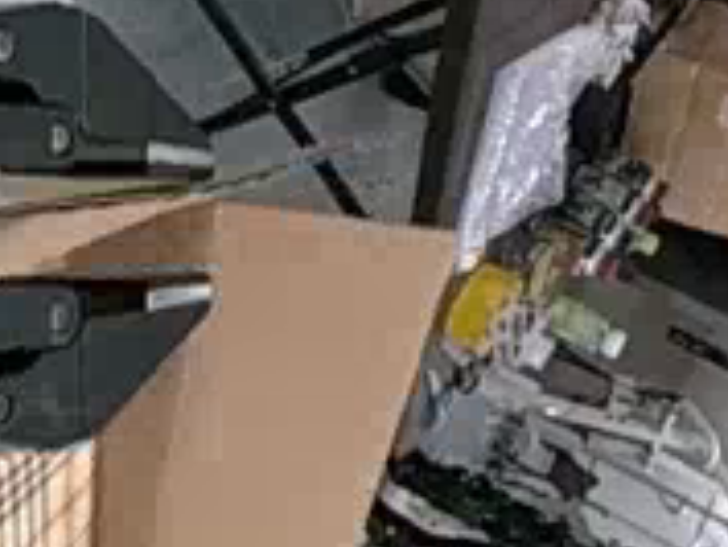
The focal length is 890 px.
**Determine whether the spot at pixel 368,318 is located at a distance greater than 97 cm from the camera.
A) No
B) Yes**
A

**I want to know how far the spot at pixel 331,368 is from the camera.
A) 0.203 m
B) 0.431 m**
B

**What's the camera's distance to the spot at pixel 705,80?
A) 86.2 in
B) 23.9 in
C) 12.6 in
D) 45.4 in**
D

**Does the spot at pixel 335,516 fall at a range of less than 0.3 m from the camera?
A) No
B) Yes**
A

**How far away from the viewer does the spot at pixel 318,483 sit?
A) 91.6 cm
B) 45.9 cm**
B

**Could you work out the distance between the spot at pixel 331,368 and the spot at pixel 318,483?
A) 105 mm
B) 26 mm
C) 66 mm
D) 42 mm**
C

